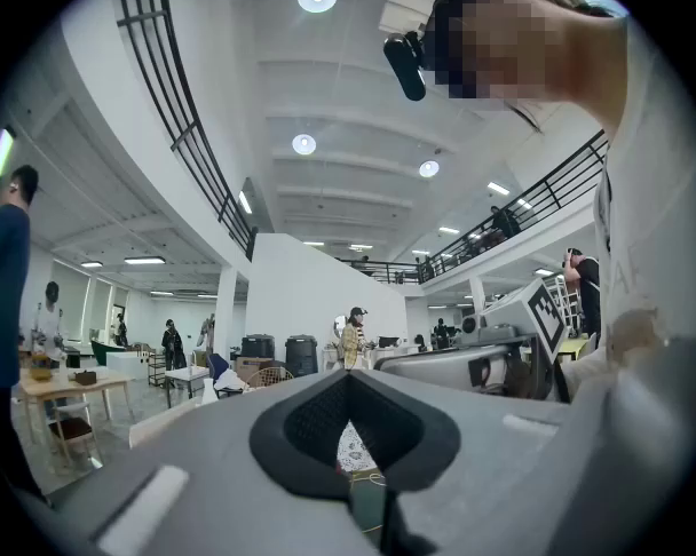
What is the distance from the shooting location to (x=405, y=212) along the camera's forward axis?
22.722 ft

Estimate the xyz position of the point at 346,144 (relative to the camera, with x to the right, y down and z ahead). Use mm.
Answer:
(-36, -3909, 4366)

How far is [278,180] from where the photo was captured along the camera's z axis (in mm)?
5394

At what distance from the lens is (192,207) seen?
163.2 centimetres

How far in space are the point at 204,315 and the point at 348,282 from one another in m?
5.631

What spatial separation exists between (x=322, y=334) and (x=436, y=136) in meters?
6.065

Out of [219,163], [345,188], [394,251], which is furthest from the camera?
[394,251]

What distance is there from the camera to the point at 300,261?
13.731 ft

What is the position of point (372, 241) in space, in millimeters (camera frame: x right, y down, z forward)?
(1302, -1913, 9012)

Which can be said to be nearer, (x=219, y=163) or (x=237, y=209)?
(x=219, y=163)

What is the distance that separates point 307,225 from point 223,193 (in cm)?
528.2

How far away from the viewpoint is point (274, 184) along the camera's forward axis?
212.14 inches

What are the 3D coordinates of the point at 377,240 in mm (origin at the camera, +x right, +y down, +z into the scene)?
(1528, -1955, 8905)

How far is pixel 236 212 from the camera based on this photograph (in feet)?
10.655

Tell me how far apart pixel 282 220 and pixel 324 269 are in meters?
4.492

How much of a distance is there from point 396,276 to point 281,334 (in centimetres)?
480.1

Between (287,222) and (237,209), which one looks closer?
(237,209)

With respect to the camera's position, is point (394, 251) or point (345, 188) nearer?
point (345, 188)

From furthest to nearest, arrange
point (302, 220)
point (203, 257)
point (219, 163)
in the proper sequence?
point (302, 220) > point (203, 257) > point (219, 163)

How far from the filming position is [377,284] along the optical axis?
4409 millimetres

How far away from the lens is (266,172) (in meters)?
4.393

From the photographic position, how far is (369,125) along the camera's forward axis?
3.700 m

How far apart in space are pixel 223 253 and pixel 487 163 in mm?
7315
